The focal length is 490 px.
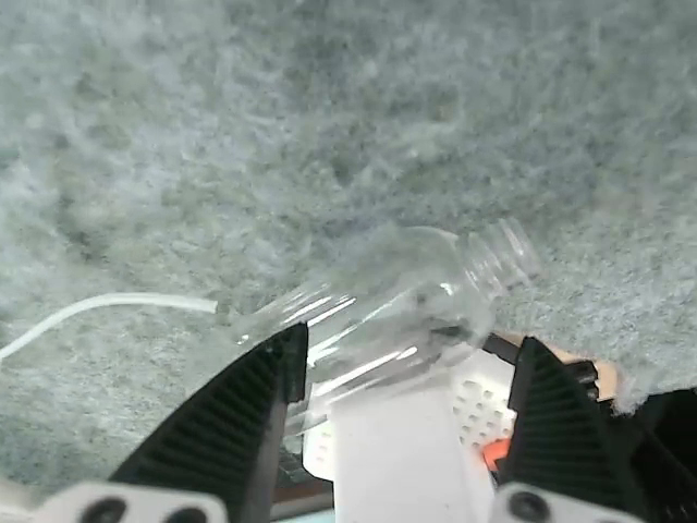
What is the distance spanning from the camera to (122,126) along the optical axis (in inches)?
5.36

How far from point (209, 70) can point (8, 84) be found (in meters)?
0.053

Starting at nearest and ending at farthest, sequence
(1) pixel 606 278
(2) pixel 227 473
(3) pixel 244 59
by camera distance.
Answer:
(2) pixel 227 473 < (3) pixel 244 59 < (1) pixel 606 278

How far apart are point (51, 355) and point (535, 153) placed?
0.190m

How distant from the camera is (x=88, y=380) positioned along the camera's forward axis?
0.659 ft

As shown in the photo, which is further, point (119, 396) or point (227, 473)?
point (119, 396)

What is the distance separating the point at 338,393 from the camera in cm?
19.5

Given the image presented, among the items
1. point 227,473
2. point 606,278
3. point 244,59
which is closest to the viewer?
point 227,473

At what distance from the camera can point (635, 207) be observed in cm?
16.7

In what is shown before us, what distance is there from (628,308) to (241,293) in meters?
0.153

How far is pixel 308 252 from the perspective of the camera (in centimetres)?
16.9

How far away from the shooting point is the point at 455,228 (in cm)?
16.7

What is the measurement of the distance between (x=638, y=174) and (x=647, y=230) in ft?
0.084

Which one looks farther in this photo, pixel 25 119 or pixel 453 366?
pixel 453 366

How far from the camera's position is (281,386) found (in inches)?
4.40

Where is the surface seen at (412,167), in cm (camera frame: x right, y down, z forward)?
(1.6, -2.9, 15.1)

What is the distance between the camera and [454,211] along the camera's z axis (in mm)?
162

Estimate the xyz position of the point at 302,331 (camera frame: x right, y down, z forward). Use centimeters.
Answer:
(-1.5, 1.8, 12.7)

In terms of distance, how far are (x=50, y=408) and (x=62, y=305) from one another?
6.5 centimetres

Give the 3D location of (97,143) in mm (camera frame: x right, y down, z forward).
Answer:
(-74, -33, 139)

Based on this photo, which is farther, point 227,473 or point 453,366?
point 453,366

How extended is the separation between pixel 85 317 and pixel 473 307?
143 mm

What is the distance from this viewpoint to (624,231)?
17.4 centimetres
